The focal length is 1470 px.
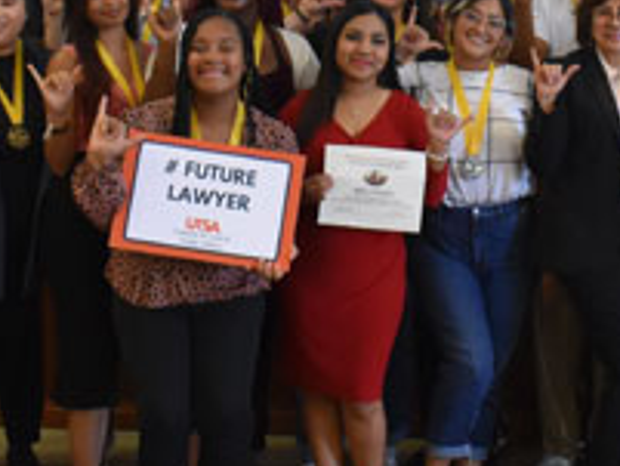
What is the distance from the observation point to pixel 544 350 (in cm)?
425

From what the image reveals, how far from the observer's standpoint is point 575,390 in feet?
14.1

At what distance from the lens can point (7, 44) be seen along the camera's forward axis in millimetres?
3801

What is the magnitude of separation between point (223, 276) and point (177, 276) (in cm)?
10

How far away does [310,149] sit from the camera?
363cm

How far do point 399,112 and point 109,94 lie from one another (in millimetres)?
729

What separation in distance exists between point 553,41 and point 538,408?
116 cm

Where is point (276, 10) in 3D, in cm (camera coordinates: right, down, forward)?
(-9, -64, 426)

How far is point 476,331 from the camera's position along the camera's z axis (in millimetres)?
3744

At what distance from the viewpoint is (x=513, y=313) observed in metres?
3.81

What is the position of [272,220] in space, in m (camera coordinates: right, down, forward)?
(-0.08, -0.03, 3.38)

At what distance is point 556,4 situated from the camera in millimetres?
4546

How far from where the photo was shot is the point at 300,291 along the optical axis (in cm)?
365

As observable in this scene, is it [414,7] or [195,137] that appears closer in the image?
[195,137]

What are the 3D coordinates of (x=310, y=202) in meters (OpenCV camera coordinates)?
(0.00, -0.08, 3.62)

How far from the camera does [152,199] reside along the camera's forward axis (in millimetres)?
3377

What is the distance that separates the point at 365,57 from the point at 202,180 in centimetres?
52

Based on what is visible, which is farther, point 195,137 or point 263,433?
point 263,433

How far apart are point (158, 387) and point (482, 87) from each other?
1.10m

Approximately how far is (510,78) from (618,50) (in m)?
0.29
